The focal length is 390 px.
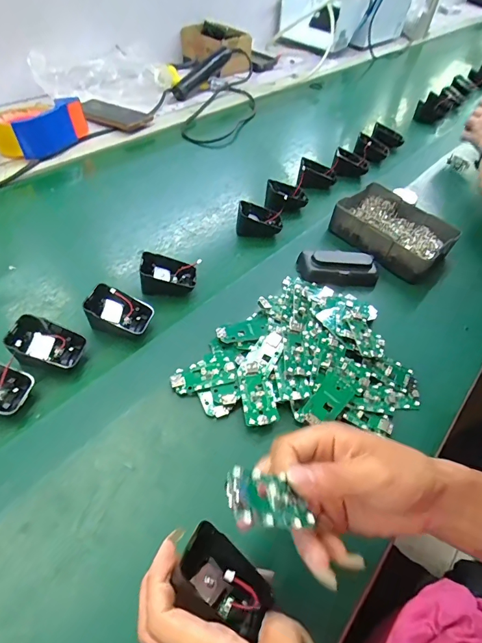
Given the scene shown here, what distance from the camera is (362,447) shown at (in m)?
0.271

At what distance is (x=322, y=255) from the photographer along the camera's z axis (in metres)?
0.517

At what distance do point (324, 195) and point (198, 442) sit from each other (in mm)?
502

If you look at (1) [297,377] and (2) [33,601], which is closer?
(2) [33,601]

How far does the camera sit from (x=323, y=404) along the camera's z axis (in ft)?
1.269

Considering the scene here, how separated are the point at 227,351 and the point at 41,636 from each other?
0.268 meters

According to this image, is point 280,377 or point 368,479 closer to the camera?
point 368,479

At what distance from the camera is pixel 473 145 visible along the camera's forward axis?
819 millimetres

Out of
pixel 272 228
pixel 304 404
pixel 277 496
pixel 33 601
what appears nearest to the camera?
pixel 277 496

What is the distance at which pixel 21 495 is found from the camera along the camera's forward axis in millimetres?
319

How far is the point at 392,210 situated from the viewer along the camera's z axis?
629 mm

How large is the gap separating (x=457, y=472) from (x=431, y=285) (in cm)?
32.6

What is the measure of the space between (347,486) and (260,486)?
0.058 m

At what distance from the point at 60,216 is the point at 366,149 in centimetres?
59.3

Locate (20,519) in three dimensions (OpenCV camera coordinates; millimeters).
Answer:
(-173, 156, 308)

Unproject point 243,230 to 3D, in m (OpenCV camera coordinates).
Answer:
(0.004, -0.133, 0.576)

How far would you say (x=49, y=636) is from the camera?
0.872 feet

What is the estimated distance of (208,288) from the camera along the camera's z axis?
498 millimetres

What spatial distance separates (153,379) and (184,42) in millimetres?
1048

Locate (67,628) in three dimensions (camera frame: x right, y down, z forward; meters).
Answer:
(-0.119, 0.211, 0.270)

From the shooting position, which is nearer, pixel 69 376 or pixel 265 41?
pixel 69 376

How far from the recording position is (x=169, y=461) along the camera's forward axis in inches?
13.63

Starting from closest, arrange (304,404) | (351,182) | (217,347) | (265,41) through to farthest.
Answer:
(304,404) → (217,347) → (351,182) → (265,41)
